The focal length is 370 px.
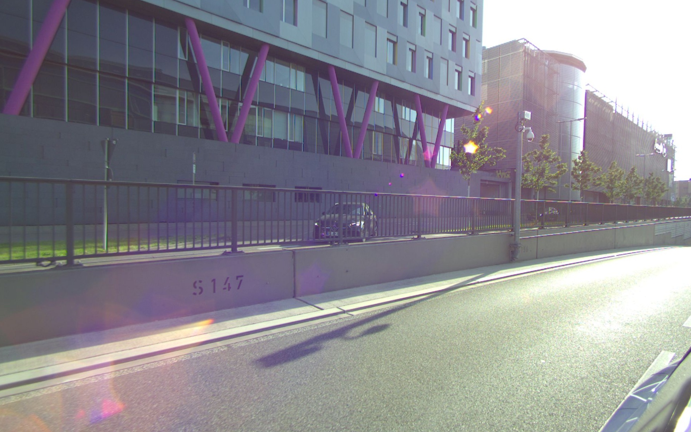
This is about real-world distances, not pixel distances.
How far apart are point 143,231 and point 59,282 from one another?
1331 cm

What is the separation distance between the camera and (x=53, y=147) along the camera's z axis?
58.2 ft

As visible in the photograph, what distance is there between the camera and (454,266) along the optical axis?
9.40 meters

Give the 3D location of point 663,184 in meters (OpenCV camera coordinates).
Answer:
(51.91, -4.90, 60.34)

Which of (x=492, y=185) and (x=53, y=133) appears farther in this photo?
(x=492, y=185)

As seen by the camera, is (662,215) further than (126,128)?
Yes

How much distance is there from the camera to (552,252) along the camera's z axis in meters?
13.6

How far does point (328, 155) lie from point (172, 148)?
1144cm

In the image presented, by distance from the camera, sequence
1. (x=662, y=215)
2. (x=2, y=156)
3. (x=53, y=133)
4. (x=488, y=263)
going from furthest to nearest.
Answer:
(x=662, y=215) > (x=53, y=133) > (x=2, y=156) > (x=488, y=263)

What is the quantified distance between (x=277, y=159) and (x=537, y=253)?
17993 mm

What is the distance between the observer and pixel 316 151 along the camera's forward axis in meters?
30.0

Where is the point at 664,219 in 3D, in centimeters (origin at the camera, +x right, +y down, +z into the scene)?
(2403, 21, 2786)

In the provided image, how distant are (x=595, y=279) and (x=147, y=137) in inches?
834

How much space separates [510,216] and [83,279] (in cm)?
1124

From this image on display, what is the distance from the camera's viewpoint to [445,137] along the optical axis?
42295 mm

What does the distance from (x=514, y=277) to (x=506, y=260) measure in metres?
2.61

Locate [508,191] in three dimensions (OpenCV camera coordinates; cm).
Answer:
(2234, -328, 5060)

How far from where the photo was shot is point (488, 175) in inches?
1831

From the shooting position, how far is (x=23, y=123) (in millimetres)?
16960

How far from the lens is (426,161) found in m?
37.4

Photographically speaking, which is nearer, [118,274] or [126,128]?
[118,274]

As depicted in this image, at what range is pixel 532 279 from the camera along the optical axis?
851cm

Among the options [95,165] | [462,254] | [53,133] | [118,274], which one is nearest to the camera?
[118,274]
